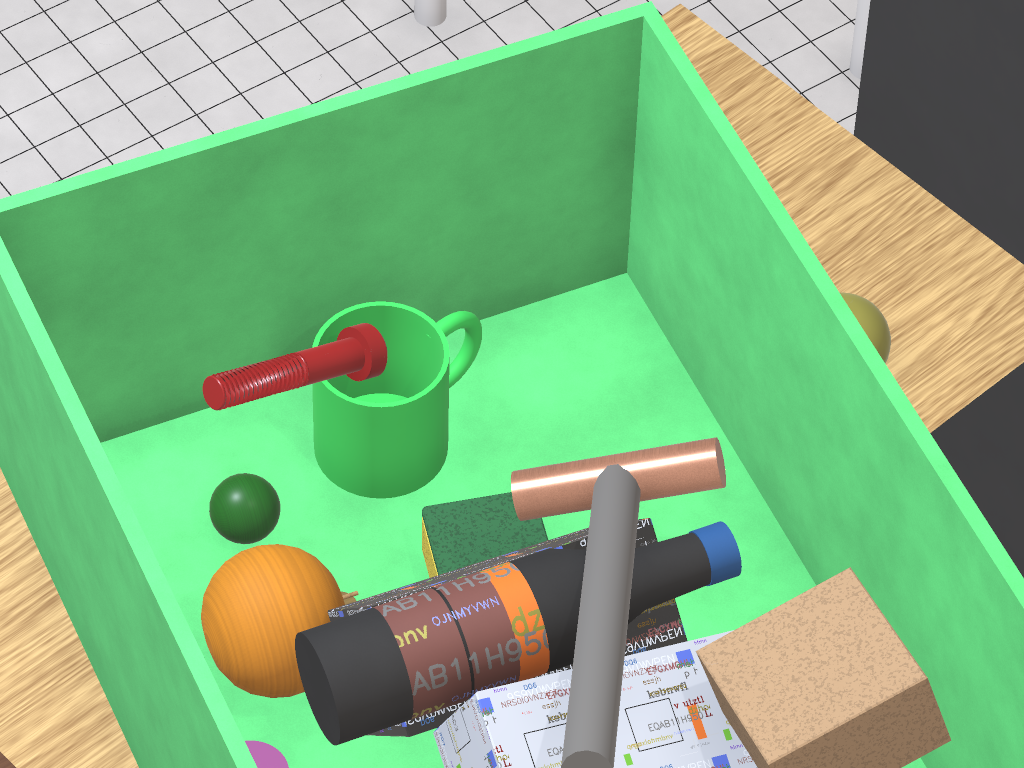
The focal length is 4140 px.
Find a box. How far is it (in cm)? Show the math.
Pixel: (824, 684)
Edge pixels: (740, 740), (907, 650)
Span in the image = sqrt((907 - 740)^2 + (740 - 650)^2) = 190 px
True span: about 9.4 cm
Depth = focal length * true span / span in the image = 4140 * 9.4 / 190 = 204.8 cm
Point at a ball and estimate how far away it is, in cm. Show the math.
Pixel: (244, 508)
Edge pixels: (209, 508), (279, 508)
Span in the image = 279 - 209 = 70 px
True span: about 3.9 cm
Depth = focal length * true span / span in the image = 4140 * 3.9 / 70 = 230.7 cm
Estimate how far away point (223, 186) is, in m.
2.253
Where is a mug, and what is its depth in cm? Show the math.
Pixel: (394, 406)
Edge pixels: (378, 497), (401, 304)
Span in the image = sqrt((401 - 378)^2 + (497 - 304)^2) = 194 px
True span: about 11.1 cm
Depth = focal length * true span / span in the image = 4140 * 11.1 / 194 = 236.9 cm
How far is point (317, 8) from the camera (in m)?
3.596
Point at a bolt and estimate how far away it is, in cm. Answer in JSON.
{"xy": [301, 368], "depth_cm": 227.3}
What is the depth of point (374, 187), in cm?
230.7
